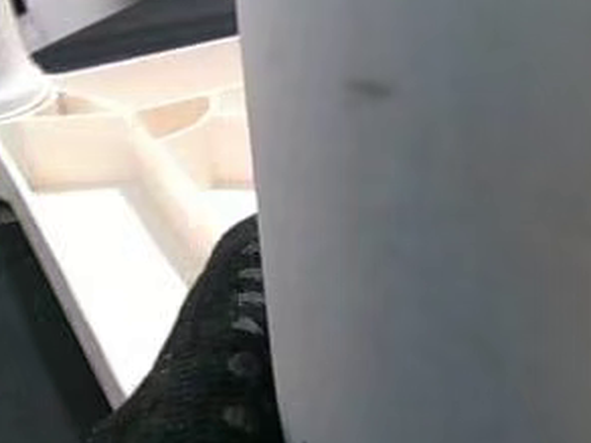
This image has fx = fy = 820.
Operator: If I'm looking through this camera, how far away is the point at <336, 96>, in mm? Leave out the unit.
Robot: 51
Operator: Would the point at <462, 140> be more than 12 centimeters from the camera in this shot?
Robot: nope
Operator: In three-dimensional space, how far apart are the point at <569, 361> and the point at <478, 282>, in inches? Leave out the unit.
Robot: 0.3
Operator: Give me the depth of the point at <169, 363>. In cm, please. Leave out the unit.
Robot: 6.7
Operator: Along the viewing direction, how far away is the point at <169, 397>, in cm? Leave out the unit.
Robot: 6.3
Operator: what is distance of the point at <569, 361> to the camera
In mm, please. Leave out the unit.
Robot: 49
